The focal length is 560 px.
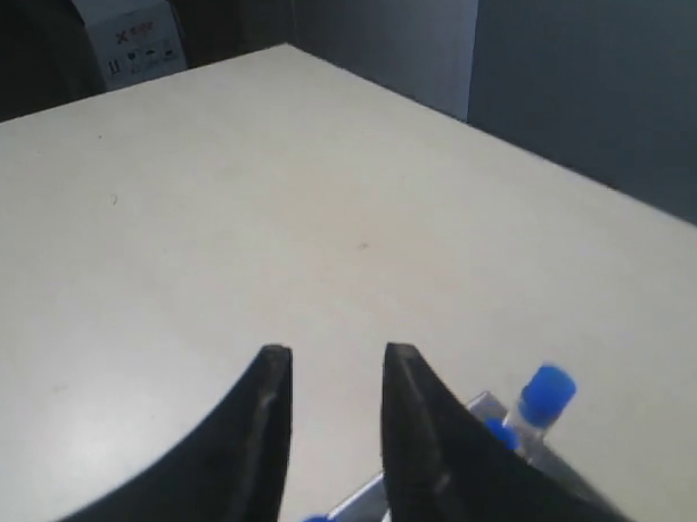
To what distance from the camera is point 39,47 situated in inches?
57.62

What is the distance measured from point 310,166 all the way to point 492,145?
0.17m

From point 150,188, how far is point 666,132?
24.72 inches

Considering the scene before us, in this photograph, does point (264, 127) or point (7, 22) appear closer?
point (264, 127)

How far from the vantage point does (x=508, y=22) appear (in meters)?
0.83

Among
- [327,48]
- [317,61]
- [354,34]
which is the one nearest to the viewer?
[317,61]

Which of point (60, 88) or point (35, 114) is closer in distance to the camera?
point (35, 114)

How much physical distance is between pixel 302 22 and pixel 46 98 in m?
0.73

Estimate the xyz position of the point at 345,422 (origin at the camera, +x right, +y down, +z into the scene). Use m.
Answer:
(-0.002, 0.083, 0.295)

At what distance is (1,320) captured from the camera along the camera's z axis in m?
0.36

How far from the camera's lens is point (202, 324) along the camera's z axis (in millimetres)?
350

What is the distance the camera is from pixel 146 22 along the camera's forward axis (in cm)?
128.1

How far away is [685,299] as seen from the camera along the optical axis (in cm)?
35.6

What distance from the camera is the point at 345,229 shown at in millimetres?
421

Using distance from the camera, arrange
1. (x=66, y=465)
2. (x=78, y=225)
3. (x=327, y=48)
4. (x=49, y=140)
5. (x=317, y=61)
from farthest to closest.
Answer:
(x=327, y=48) → (x=317, y=61) → (x=49, y=140) → (x=78, y=225) → (x=66, y=465)

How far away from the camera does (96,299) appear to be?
371 millimetres

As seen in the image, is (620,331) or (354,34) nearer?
(620,331)

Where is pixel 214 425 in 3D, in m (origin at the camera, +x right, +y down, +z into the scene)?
(-0.020, 0.024, 0.084)

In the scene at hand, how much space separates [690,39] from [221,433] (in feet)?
2.46

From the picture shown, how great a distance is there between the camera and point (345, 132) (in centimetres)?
54.1

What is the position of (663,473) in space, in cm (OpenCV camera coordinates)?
(14.7, 9.9, 27.1)

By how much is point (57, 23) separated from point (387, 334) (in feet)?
4.45

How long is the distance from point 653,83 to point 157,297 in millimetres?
652
